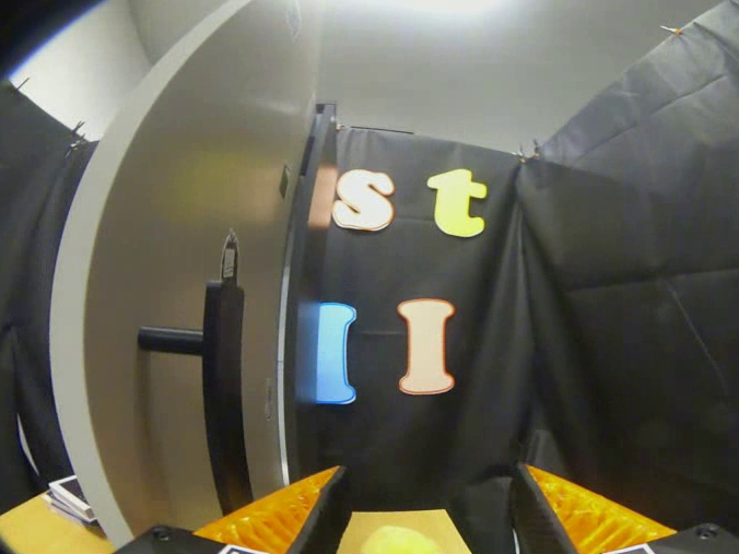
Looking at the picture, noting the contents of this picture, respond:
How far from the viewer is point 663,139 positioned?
44.0cm

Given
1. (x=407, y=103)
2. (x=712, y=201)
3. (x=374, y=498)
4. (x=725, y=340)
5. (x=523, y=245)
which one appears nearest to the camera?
(x=725, y=340)

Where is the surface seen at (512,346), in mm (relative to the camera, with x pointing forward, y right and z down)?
(962, 425, 233)

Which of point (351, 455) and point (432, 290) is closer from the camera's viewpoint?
point (351, 455)

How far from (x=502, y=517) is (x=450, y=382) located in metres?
0.527

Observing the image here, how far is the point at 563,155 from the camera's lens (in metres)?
0.834

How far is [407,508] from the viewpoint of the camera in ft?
2.733

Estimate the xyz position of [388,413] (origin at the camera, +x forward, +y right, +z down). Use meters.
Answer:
(0.901, 0.044, 0.428)

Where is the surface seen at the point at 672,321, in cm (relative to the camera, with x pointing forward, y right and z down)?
(40.4, 48.5, 6.4)

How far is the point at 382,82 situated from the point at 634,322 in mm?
1427

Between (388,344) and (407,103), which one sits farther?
(407,103)

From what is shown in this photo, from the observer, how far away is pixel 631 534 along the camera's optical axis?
5.0 cm

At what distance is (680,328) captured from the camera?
1.261ft

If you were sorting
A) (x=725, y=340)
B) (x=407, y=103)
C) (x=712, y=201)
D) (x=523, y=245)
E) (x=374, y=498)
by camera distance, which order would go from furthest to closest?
(x=407, y=103) > (x=523, y=245) > (x=374, y=498) > (x=712, y=201) > (x=725, y=340)

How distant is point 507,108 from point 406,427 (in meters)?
1.516

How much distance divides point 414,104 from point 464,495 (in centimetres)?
162.6

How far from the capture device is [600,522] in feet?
0.204

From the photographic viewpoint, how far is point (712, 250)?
1.088ft

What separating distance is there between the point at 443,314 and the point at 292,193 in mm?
694

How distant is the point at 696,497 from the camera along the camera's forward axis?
9.63 inches

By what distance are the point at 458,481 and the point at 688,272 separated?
92.1 centimetres

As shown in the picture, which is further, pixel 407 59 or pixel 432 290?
pixel 407 59

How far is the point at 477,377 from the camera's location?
3.159ft
